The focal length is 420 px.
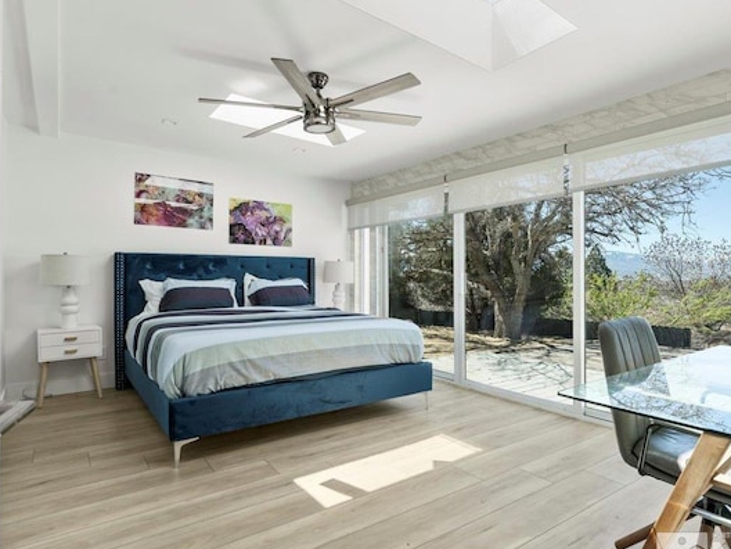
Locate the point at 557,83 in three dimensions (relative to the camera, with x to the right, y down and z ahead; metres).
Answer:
(1.26, -1.26, 2.84)

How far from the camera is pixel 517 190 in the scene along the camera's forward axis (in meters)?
3.73

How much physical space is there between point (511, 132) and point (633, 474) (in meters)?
2.75

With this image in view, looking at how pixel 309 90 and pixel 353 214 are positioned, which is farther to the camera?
pixel 353 214

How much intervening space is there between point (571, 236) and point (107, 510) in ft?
11.9

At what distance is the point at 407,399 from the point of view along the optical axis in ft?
12.5

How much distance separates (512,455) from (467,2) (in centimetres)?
268

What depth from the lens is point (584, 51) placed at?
245 centimetres

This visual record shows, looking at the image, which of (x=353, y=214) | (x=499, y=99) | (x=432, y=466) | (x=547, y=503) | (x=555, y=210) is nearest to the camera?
(x=547, y=503)

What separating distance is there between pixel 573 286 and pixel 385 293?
98.0 inches

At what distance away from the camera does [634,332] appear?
2034mm

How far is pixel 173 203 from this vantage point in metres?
4.43

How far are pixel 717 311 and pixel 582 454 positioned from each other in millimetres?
1312

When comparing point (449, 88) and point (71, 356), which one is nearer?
point (449, 88)

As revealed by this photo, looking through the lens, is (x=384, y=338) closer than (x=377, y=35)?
No

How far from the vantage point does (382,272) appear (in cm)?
555

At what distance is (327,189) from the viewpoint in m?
5.61

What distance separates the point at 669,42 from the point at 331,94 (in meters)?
2.02

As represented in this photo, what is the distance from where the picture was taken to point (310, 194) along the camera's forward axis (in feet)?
17.9

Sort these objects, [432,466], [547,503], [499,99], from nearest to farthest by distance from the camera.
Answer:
[547,503] → [432,466] → [499,99]

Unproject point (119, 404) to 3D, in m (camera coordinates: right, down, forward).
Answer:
(-2.09, 1.10, 3.56)

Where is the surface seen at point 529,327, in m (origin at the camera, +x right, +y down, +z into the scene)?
(1.50, 0.49, 3.92)

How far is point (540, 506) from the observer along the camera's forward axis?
2074 mm
